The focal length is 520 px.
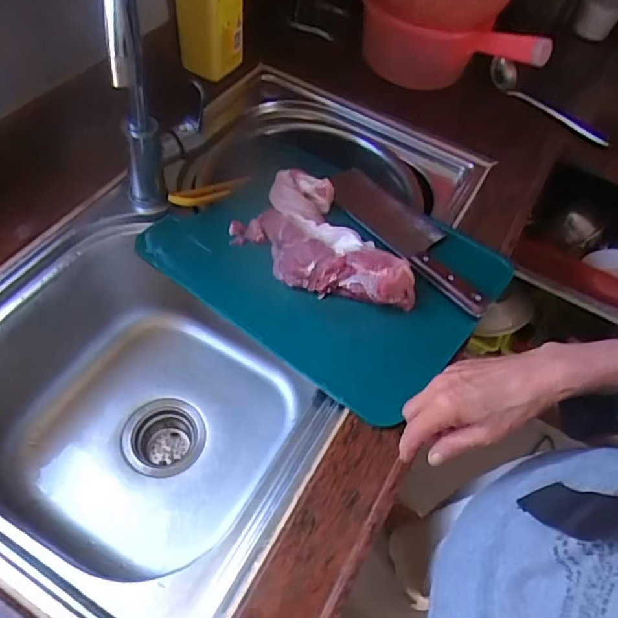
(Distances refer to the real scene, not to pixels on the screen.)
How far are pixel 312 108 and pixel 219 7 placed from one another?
20.2cm

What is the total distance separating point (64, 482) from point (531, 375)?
1.884ft

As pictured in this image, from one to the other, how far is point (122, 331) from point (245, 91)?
1.409ft

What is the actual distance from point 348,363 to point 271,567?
0.215 metres

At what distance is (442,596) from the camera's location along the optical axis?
40.1 cm

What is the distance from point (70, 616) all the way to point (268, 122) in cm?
70.2

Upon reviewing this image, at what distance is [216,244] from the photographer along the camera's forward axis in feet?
2.168

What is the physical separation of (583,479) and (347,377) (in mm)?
250

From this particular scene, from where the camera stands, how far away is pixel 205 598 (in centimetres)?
44.3

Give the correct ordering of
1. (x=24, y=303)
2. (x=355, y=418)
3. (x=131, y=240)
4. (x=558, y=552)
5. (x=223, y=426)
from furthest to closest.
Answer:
(x=223, y=426) → (x=131, y=240) → (x=24, y=303) → (x=355, y=418) → (x=558, y=552)

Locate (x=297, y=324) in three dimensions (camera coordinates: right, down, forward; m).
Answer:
(-0.014, 0.017, 0.595)

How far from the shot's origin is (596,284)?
109.0 centimetres

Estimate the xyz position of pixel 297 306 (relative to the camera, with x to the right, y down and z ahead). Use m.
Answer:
(-0.014, -0.003, 0.616)

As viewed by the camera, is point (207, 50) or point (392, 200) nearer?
point (392, 200)

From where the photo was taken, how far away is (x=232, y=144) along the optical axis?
2.585 feet

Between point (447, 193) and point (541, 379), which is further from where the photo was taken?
point (447, 193)

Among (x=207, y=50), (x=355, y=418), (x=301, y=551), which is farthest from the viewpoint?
(x=207, y=50)

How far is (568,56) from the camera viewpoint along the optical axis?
3.640ft

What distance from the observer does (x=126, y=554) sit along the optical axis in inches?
24.01

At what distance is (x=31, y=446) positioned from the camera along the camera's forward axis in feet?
2.270

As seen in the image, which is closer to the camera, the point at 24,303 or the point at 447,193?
the point at 24,303

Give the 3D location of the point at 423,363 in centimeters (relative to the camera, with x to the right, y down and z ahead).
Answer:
(12.4, 5.9, 56.0)

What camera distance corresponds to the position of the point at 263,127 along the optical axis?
2.733 feet
